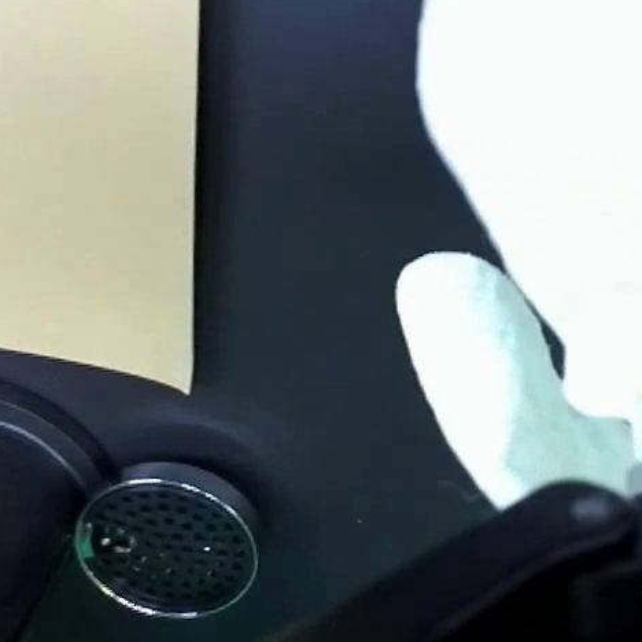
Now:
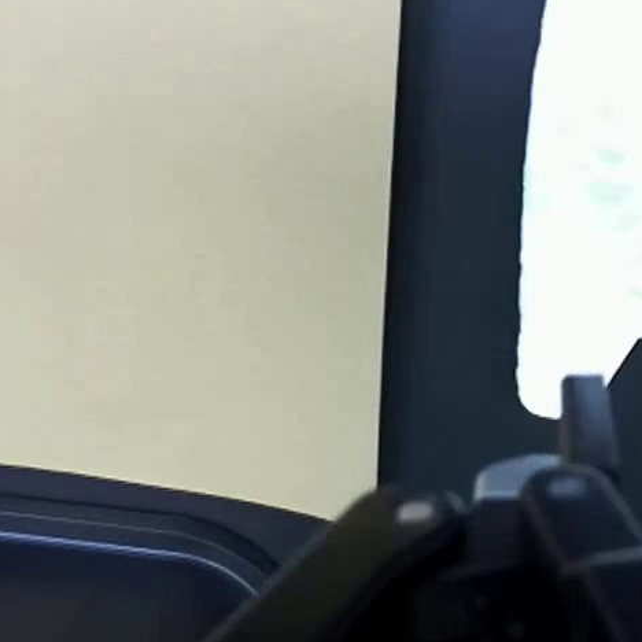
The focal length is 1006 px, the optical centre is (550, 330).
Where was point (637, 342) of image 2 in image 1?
hidden
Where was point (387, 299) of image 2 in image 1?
[199, 123]
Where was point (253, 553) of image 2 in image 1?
[55, 414]
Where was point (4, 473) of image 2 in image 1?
out of view
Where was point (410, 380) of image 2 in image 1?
[228, 218]
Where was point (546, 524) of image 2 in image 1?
on the gripper
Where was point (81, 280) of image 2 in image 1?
out of view
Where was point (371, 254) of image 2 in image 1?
[178, 68]
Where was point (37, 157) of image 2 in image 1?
out of view
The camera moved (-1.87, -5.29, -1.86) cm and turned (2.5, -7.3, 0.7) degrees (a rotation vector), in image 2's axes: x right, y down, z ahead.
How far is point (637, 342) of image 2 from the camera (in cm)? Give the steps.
In image 1: hidden, so can't triangulate
Depth by eye ≈ 46.7 cm
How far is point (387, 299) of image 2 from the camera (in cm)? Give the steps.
In image 1: (199, 123)
Lens distortion: small
Corrected for the turn = (199, 123) rotated by (-2.5, 7.3, -0.7) degrees = (337, 178)
Parallax in y = 178 - 299 = -121 px
Pixels from centre = 178 - 330 = -152 px
Depth = (focal length * move down - pixels from centre * move ahead) / parallax = (1006 * (-5.29) - (-152) * (-1.86)) / (-121) = (-5321.74 - 282.72) / (-121) = -5604.46 / (-121) = 46.3 cm
